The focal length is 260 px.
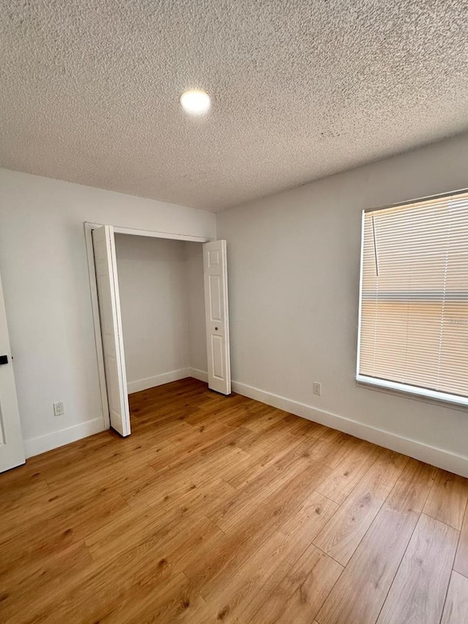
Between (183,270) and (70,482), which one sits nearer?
(70,482)

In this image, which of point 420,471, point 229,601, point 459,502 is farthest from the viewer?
point 420,471

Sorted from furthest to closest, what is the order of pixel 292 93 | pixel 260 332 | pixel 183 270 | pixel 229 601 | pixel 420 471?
pixel 183 270, pixel 260 332, pixel 420 471, pixel 292 93, pixel 229 601

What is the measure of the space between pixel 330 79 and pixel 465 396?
91.0 inches

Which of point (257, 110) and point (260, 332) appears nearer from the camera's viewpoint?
point (257, 110)

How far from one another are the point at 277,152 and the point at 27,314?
2.56 m

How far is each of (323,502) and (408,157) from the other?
269cm

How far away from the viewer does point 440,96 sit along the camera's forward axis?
153 centimetres

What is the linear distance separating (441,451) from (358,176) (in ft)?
7.94

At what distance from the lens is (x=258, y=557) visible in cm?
141

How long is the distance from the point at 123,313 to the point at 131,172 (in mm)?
2015

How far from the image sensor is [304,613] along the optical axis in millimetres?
1149

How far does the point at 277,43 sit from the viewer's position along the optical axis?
1158 millimetres

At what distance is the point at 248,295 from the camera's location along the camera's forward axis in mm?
3441

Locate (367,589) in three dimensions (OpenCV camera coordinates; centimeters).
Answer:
(66, 137, 125)

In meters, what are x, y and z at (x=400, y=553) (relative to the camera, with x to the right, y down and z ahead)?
(0.93, 1.36, 1.43)

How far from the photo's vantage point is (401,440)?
7.46 feet

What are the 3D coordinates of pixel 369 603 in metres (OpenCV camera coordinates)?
(0.64, 1.37, 1.19)

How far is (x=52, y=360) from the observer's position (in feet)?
8.21

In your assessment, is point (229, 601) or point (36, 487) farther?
point (36, 487)

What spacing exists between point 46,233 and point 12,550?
2369 millimetres

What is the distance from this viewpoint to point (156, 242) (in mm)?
4094

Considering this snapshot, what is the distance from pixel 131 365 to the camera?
3.91 meters
